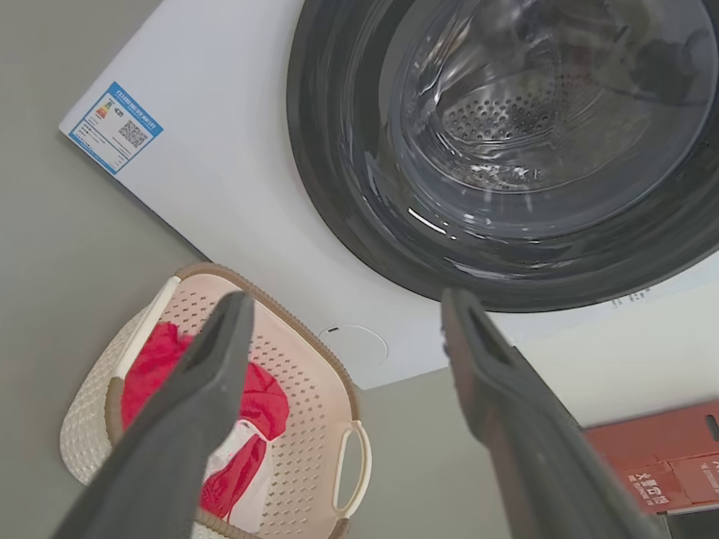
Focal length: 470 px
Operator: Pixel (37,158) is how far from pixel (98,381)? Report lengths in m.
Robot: About 0.296 m.
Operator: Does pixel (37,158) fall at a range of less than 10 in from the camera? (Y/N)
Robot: N.
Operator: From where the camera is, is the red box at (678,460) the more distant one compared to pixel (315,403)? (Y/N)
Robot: Y.
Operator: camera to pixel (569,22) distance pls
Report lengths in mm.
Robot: About 421 mm.
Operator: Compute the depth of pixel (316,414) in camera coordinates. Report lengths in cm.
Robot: About 61.9 cm.
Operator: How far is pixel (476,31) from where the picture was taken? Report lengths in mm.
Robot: About 436 mm.
